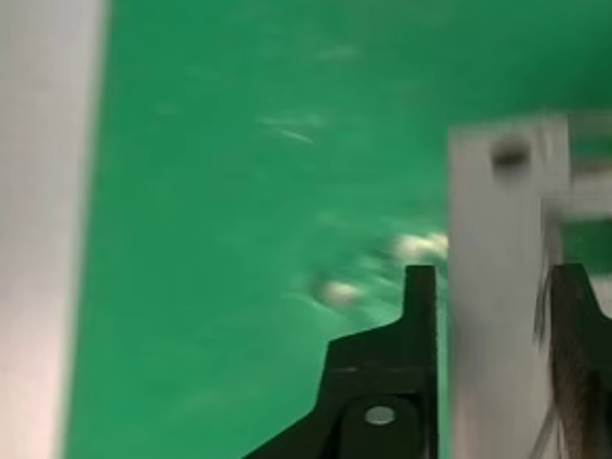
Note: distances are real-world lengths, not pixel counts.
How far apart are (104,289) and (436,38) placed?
0.372 ft

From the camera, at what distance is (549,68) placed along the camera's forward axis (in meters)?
0.204

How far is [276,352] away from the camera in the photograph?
226mm

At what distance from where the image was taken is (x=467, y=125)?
0.690ft

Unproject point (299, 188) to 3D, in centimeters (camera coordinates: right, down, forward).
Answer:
(-0.1, -1.0, 23.2)

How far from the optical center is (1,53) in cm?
49.9

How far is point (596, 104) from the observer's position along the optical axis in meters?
0.195

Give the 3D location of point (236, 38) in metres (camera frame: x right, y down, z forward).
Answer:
(-0.018, -0.051, 0.253)

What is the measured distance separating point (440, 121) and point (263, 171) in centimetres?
4.9

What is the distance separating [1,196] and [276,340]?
286mm

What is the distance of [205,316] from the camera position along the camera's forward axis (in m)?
0.239

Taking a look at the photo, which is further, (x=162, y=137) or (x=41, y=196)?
(x=41, y=196)

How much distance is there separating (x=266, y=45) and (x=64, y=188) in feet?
0.753

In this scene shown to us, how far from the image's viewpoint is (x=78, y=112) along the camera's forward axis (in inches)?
18.06

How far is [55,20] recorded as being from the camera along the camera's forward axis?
486 millimetres

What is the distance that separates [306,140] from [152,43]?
0.062 metres

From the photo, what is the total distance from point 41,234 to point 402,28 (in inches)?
10.79

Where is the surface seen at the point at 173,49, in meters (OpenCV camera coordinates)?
(-0.035, -0.049, 0.263)

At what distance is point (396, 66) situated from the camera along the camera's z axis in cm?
22.6
